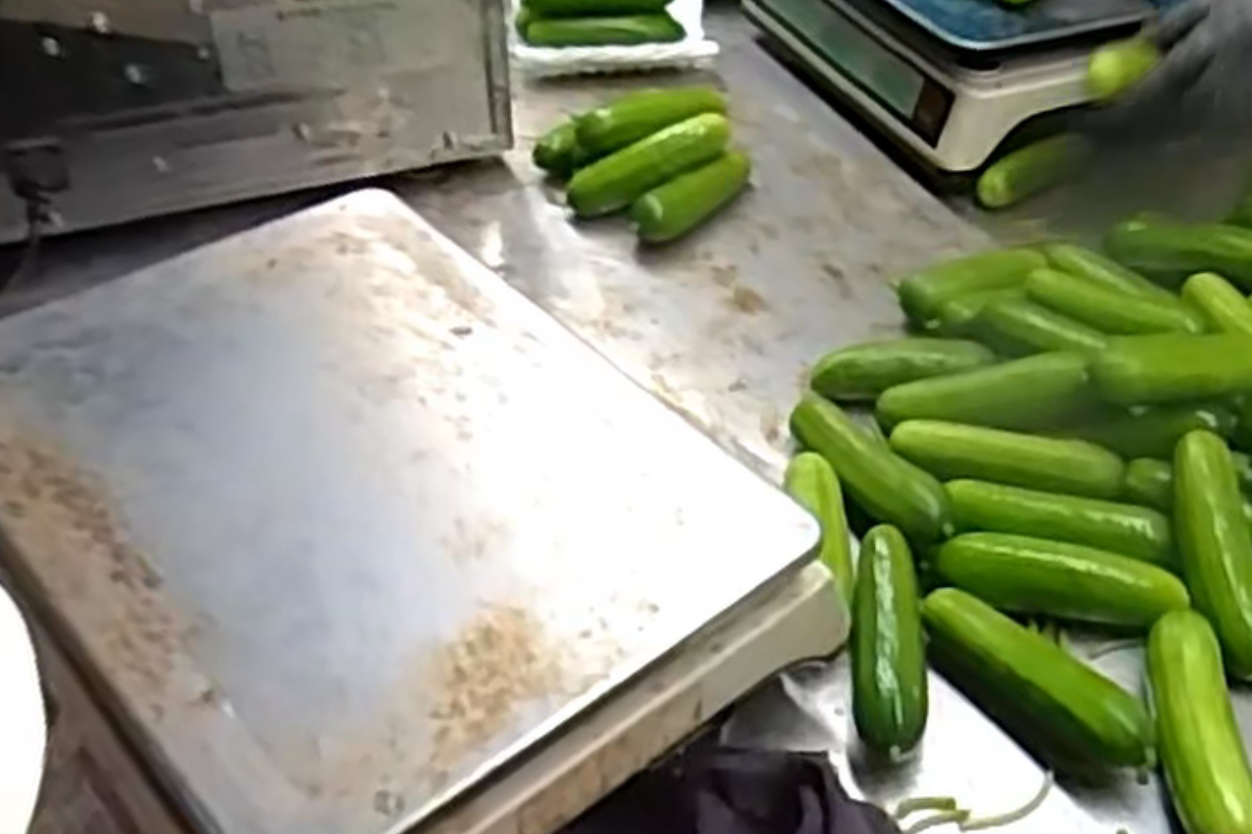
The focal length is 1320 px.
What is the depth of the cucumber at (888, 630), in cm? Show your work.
Endpoints: (882, 524), (890, 766)
True size ≈ 10.7 cm
Apparent size = √((890 - 882)² + (766 - 524)²) = 242 px
Depth = focal length · true size / apparent size = 1320 · 10.7 / 242 = 58.4 cm
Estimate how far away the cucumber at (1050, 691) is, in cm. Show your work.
Endpoints: (920, 608), (1152, 765)
True size ≈ 12.1 cm
Apparent size = √((1152 - 920)² + (765 - 608)²) = 280 px
Depth = focal length · true size / apparent size = 1320 · 12.1 / 280 = 57.0 cm
